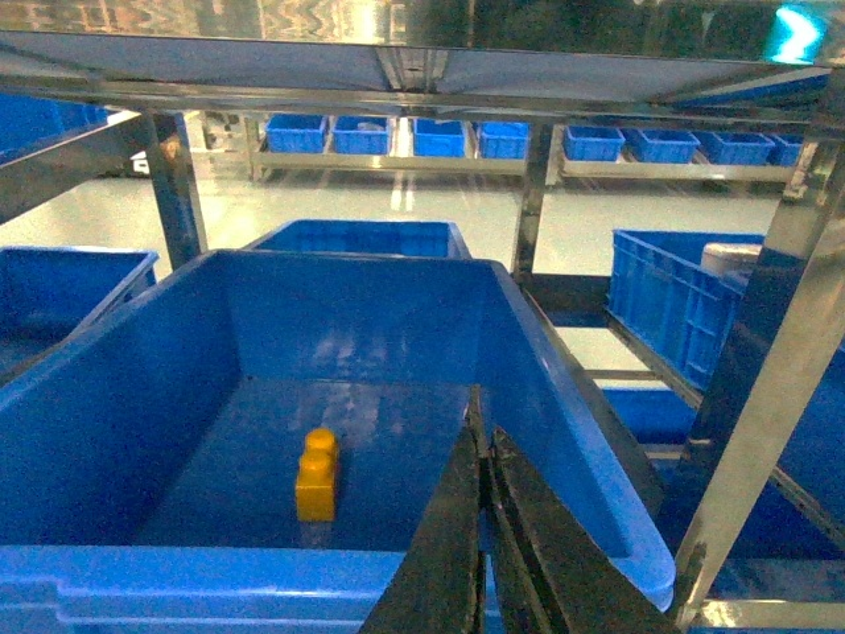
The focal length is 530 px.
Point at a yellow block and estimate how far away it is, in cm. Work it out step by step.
Pixel: (321, 458)
Opposite edges: (314, 520), (320, 428)
Apparent span = √((320 − 314)² + (520 − 428)²) = 92 px
Physical span ≈ 8.0 cm
Depth = focal length × physical span / apparent span = 530 × 8.0 / 92 = 46.1 cm
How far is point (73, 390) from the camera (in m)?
0.366
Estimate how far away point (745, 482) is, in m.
0.342
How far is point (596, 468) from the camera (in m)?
0.276
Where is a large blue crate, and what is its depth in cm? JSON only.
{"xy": [306, 237], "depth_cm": 108.7}
